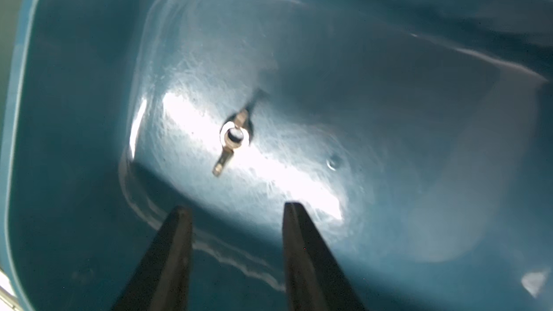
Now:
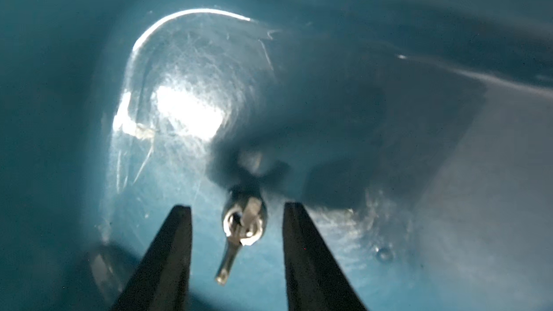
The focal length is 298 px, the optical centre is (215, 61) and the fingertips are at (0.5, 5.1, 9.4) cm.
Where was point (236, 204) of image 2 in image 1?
[231, 122]
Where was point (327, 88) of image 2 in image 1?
[296, 38]
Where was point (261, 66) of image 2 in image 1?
[252, 22]
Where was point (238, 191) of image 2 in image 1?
[233, 113]
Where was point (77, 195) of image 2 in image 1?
[114, 115]
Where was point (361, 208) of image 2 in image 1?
[317, 124]
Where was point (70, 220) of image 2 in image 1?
[107, 133]
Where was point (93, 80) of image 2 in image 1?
[134, 27]
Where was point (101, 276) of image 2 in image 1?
[126, 183]
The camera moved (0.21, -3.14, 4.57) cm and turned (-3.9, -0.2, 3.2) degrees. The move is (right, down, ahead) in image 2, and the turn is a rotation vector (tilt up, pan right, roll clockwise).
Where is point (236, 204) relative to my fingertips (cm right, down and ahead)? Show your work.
In image 1: (231, 122)
Lens distortion: small
Without the rotation = (231, 122) rotated by (3.9, 0.2, -3.2) degrees = (235, 100)
Disparity in y = 100 - 204 = -104 px
Pixels from centre = 100 - 61 = 39 px
Depth = (focal length * move down - pixels from centre * move ahead) / disparity = (298 * (-3.14) - 39 * 4.57) / (-104) = (-935.72 - 178.23) / (-104) = -1113.95 / (-104) = 10.7 cm
Right of the camera: about 0.7 cm
Down from the camera: about 4.8 cm
Offset = (right, down, depth) - fingertips = (0.7, 4.8, 10.7) - (0.5, 5.1, 9.4) = (0.2, -0.3, 1.3) cm
Is that point where the fingertips would close? maybe
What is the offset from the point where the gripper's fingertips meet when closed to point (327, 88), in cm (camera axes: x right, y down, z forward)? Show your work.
In image 1: (296, 38)
Lens distortion: small
Without the rotation = (296, 38) rotated by (3.9, 0.2, -3.2) degrees = (296, 13)
Disparity in y = 13 - 88 = -75 px
Pixels from centre = 13 - 61 = -48 px
Depth = (focal length * move down - pixels from centre * move ahead) / disparity = (298 * (-3.14) - (-48) * 4.57) / (-75) = (-935.72 - (-219.36)) / (-75) = -716.36 / (-75) = 9.6 cm
Right of the camera = (x - centre x) * depth / focal length = (327 - 215) * 9.6 / 298 = 3.6 cm
Down from the camera = (y - centre y) * depth / focal length = (88 - 61) * 9.6 / 298 = 0.9 cm
Offset = (right, down, depth) - fingertips = (3.6, 0.9, 9.6) - (0.5, 5.1, 9.4) = (3.1, -4.2, 0.2) cm
Is that point where the fingertips would close? no
